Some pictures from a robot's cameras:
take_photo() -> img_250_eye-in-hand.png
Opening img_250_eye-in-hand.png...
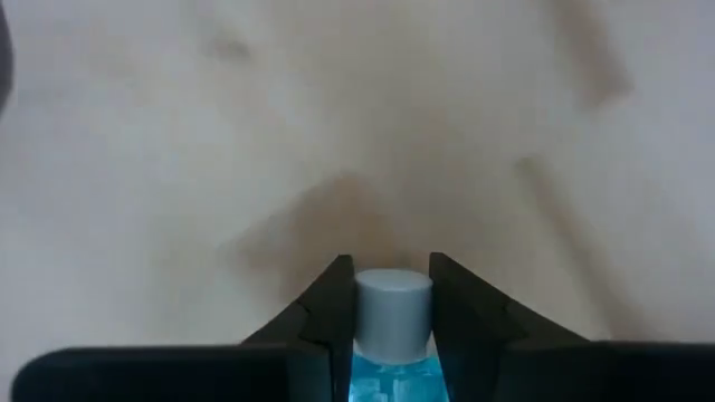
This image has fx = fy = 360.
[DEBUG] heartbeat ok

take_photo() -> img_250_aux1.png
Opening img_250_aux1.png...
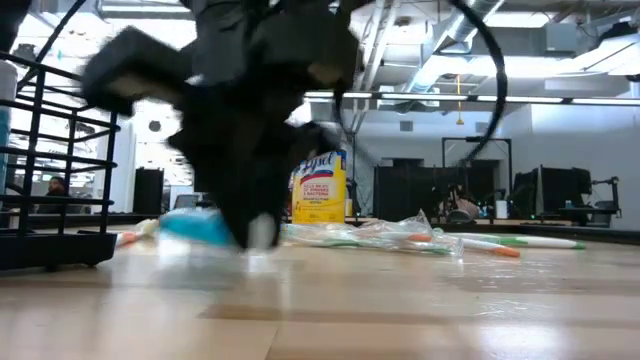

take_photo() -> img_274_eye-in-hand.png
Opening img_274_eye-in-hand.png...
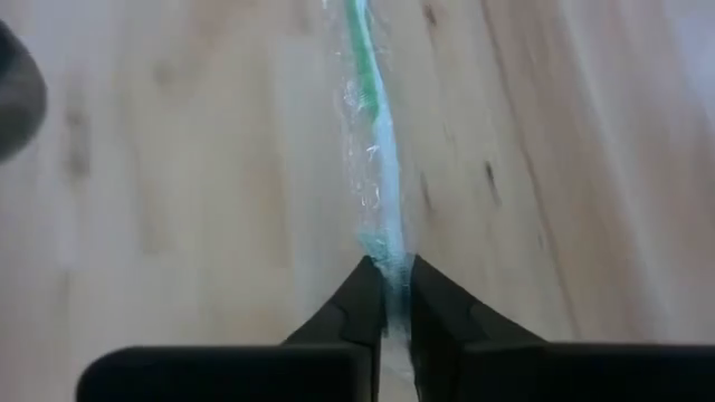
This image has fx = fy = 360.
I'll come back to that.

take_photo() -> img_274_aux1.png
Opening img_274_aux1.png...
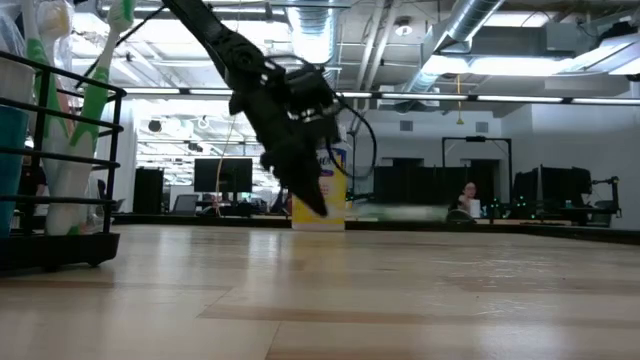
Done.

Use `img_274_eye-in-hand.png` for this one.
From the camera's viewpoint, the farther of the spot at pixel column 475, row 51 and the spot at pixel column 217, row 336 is the spot at pixel column 475, row 51.
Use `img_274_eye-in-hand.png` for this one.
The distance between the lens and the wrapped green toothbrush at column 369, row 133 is 13.6 cm.
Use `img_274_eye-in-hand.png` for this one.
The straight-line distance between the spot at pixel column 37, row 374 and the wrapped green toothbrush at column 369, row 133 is 14.3 cm.
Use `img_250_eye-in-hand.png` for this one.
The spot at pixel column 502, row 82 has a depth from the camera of 10.7 cm.
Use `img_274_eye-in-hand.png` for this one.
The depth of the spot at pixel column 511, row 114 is 14.2 cm.
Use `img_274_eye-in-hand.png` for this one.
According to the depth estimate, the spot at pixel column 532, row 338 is 6.0 cm from the camera.
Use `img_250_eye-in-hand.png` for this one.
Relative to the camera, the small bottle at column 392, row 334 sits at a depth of 8.6 cm.
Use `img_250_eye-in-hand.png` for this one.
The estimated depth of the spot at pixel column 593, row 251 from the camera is 11.4 cm.
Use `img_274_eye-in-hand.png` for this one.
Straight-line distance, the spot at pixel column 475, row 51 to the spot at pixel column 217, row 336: 14.7 cm.
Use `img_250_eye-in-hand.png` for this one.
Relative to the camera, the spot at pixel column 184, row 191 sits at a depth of 10.7 cm.
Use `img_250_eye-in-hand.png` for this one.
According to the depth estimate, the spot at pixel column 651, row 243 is 11.5 cm from the camera.
